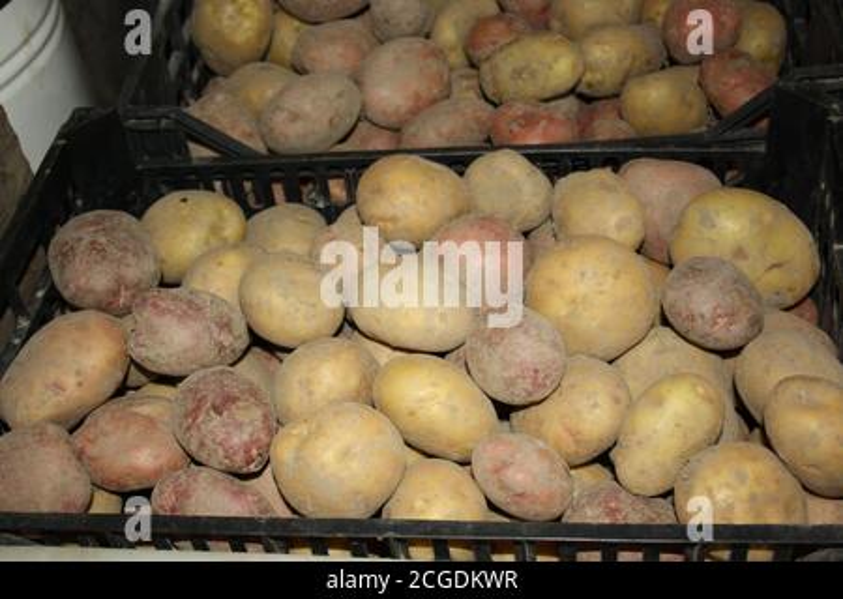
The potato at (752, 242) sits 929mm from the camera.
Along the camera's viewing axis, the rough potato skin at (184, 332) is 879mm out.
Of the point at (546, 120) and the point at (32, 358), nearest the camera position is the point at (32, 358).
